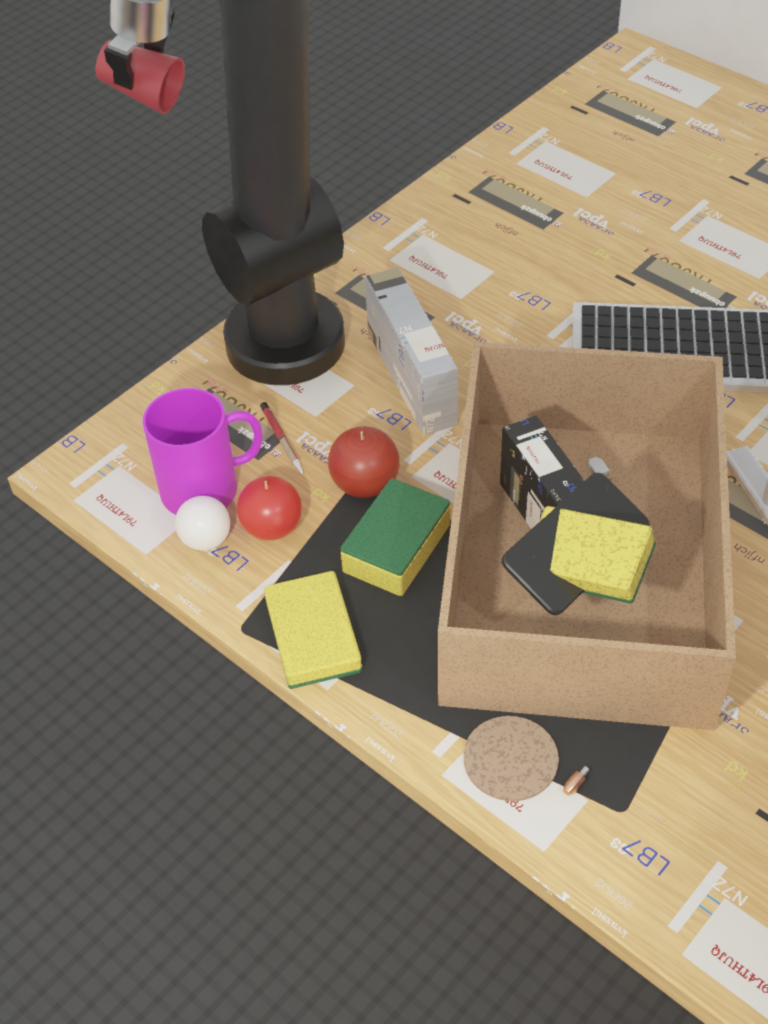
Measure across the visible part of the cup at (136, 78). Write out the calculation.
Physical size ≈ 5.5 cm
Edges: (131, 96), (146, 50)
Apparent size = sqrt((146 - 131)^2 + (96 - 50)^2) = 48 px
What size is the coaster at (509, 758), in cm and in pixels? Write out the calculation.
Physical size ≈ 8.7 cm
Edges: (463, 758), (557, 758)
Apparent size = 557 - 463 = 94 px
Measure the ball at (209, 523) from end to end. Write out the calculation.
Physical size ≈ 5.5 cm
Edges: (175, 523), (229, 523)
Apparent size = 229 - 175 = 54 px
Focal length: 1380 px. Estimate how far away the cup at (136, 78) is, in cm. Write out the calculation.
Distance from the camera = focal length * physical size / apparent size = 1380 * 5.5 / 48 = 158.1 cm
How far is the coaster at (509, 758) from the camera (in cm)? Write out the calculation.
Distance from the camera = focal length * physical size / apparent size = 1380 * 8.7 / 94 = 127.7 cm
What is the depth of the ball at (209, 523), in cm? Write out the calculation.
Distance from the camera = focal length * physical size / apparent size = 1380 * 5.5 / 54 = 140.6 cm
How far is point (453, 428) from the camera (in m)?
1.55
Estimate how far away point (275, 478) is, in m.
1.43
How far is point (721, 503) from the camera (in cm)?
130.8
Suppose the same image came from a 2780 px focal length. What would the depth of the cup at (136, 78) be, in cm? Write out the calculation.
Distance from the camera = focal length * physical size / apparent size = 2780 * 5.5 / 48 = 318.5 cm
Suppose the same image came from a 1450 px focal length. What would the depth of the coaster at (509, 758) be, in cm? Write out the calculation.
Distance from the camera = focal length * physical size / apparent size = 1450 * 8.7 / 94 = 134.2 cm
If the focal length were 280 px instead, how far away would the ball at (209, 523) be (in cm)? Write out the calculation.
Distance from the camera = focal length * physical size / apparent size = 280 * 5.5 / 54 = 28.5 cm
